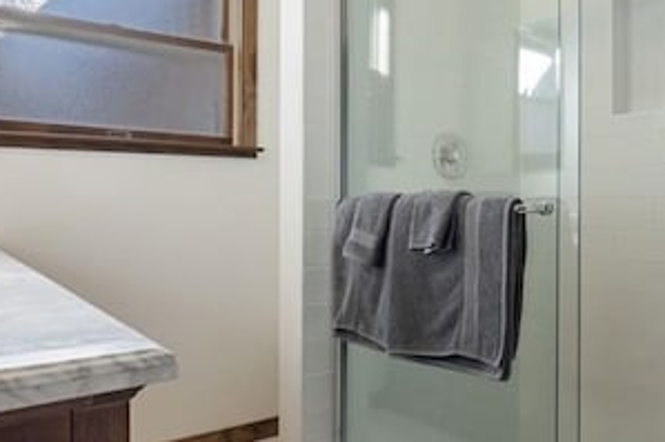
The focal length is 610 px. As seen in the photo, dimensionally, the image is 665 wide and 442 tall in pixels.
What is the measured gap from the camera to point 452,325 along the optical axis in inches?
54.0

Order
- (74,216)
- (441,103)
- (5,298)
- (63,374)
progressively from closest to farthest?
1. (63,374)
2. (5,298)
3. (441,103)
4. (74,216)

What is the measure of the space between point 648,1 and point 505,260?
113 centimetres

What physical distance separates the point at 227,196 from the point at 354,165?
82 centimetres

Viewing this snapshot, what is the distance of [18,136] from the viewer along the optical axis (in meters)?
2.02

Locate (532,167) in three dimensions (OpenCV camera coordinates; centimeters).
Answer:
(45, -12, 131)

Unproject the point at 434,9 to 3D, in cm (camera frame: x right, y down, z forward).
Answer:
(29, -58, 163)

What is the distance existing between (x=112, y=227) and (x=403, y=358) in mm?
1208

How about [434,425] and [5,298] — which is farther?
[434,425]

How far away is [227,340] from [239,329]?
2.3 inches

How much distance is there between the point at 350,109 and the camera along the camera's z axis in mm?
1744

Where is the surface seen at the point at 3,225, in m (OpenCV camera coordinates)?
(-1.01, 0.01, 2.03)

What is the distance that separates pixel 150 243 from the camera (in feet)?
7.41

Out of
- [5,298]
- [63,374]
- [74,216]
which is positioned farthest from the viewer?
[74,216]

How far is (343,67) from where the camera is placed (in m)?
1.74

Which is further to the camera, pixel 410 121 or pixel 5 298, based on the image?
pixel 410 121

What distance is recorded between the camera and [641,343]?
69.9 inches

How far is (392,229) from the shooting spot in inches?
58.2

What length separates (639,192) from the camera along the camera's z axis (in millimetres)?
1779

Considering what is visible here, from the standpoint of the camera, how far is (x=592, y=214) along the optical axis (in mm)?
1894

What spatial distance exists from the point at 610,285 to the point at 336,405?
36.5 inches

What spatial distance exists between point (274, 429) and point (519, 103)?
5.73ft
